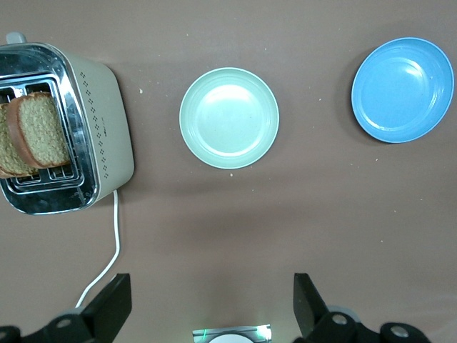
In photo terms, if a rope tied to the beige toaster is pulled rightwards, does the beige toaster move toward the centre or away from the centre?
Toward the centre.
Is the left half of the image free of the blue plate at x=404, y=88?
Yes.
Does the right half of the photo contain less or more of the beige toaster than the left half?
Less.
